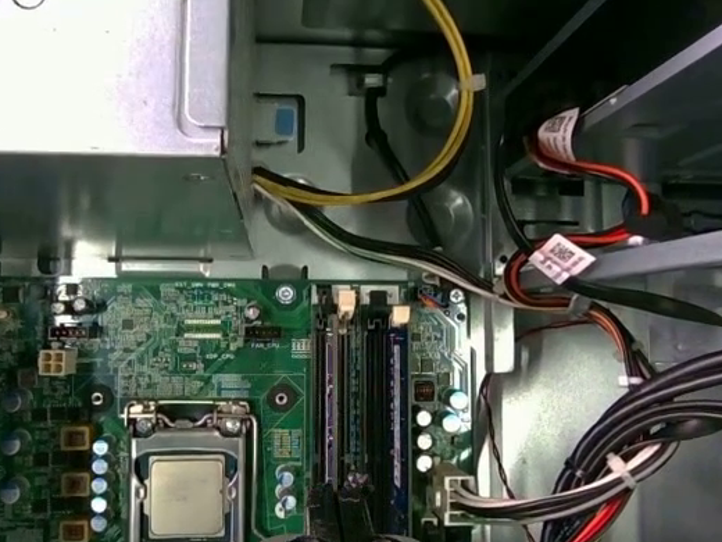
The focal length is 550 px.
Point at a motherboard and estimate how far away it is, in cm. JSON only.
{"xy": [89, 431], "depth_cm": 21.7}
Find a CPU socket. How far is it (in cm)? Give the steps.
Position in the image: (190, 469)
Edges: (131, 484), (247, 484)
Span in the image = 247 − 131 = 116 px
True span ≈ 4.6 cm
Depth = focal length × true span ÷ span in the image = 550 × 4.6 ÷ 116 = 21.8 cm
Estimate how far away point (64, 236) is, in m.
0.179
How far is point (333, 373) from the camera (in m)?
0.226
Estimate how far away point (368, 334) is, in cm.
22.4
